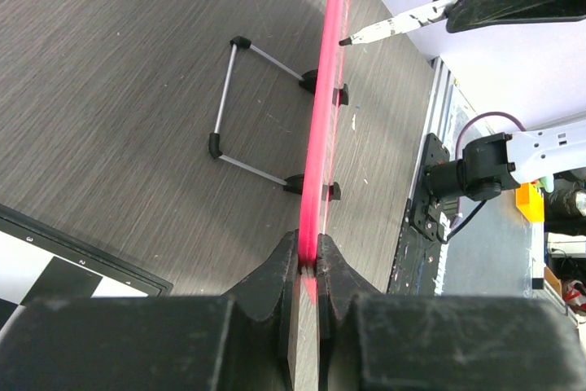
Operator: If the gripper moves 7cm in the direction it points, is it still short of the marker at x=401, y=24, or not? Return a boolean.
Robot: True
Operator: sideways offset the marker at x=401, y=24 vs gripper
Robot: Right by 5.0cm
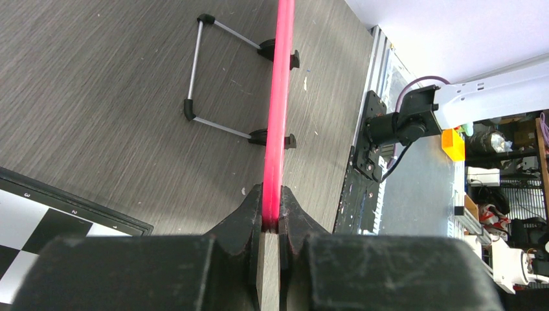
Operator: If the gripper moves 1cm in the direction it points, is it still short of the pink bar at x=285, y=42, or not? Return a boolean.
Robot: True
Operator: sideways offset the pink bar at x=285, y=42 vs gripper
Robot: Right by 0.7cm
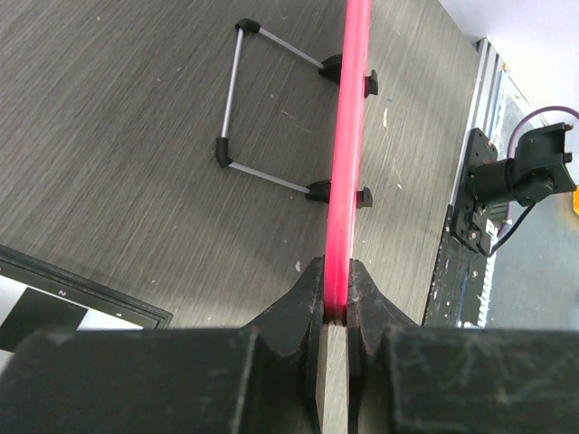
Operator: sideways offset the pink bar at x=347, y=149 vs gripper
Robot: Right by 0.4cm
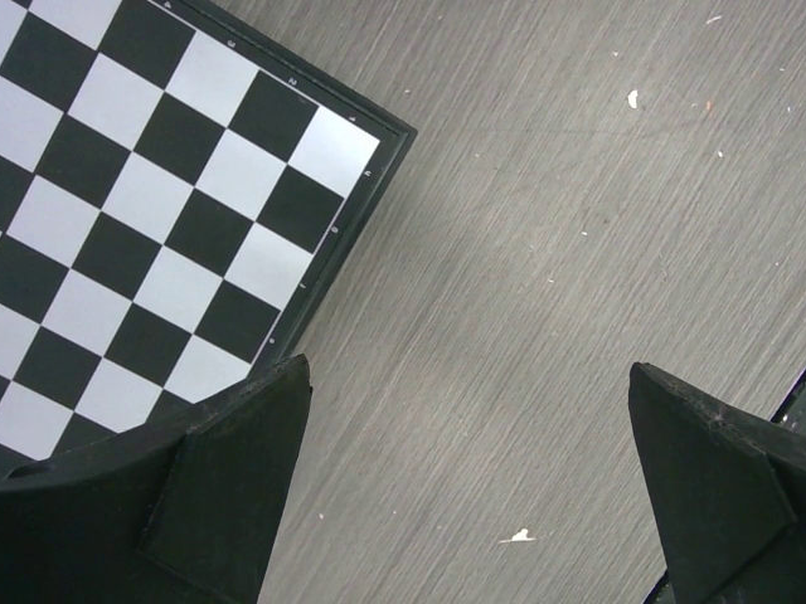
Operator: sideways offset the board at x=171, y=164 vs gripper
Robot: Left by 15.8cm
